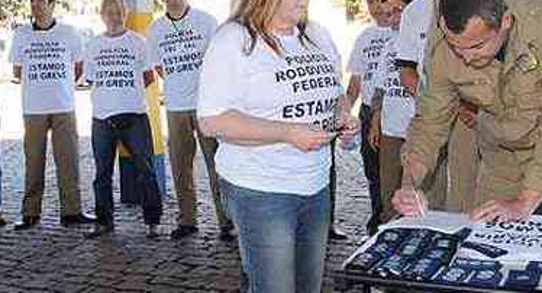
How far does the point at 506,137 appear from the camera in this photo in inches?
146

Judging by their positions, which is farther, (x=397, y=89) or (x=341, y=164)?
(x=341, y=164)

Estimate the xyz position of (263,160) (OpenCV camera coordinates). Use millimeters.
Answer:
(-28, 47, 3305)

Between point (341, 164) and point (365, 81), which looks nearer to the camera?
point (365, 81)

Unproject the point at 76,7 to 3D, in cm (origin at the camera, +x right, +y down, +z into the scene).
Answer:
(-794, -564, 3908)

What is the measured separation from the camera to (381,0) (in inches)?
241

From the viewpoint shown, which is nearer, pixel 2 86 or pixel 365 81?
pixel 365 81

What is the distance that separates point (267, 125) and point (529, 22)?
1024 mm

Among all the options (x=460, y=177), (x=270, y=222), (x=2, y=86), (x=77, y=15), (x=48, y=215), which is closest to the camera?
(x=270, y=222)

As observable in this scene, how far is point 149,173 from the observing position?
6.88 meters

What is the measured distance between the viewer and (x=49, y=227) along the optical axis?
7492mm

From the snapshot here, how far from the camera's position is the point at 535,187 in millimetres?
3473

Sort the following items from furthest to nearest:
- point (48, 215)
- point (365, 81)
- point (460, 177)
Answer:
1. point (48, 215)
2. point (365, 81)
3. point (460, 177)

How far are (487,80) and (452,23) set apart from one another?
417 millimetres

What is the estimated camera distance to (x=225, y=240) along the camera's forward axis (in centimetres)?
671

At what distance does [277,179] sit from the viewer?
3.31 meters

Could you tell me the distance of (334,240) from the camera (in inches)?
262

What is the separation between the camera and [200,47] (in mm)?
6802

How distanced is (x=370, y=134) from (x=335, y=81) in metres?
2.65

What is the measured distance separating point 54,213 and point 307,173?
5.04 meters

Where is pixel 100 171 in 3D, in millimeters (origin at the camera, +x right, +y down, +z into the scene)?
(-1247, 186, 7046)

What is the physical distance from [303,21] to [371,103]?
8.87 feet

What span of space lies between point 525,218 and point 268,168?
3.20 ft
